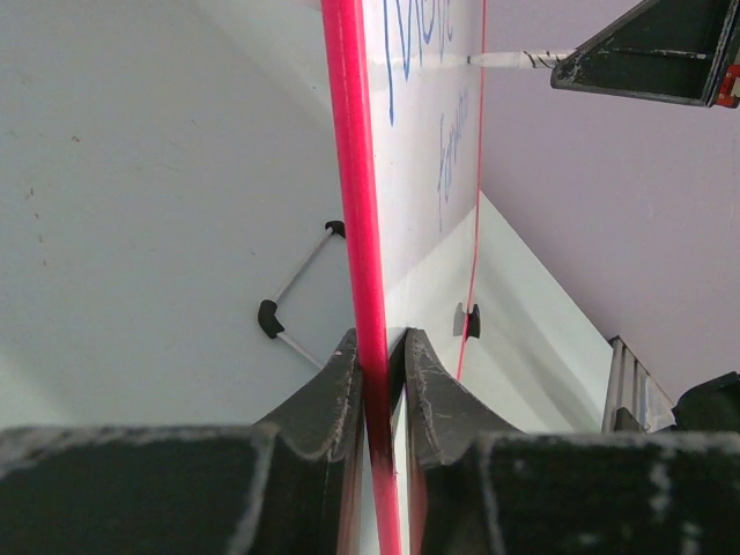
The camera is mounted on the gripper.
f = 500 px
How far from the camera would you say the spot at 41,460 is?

0.034 m

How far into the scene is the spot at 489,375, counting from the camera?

0.464 m

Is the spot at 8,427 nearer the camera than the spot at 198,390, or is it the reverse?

the spot at 8,427

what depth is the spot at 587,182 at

0.732 m

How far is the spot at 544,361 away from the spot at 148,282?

0.435 m

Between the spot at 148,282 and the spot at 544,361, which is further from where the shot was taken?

the spot at 544,361

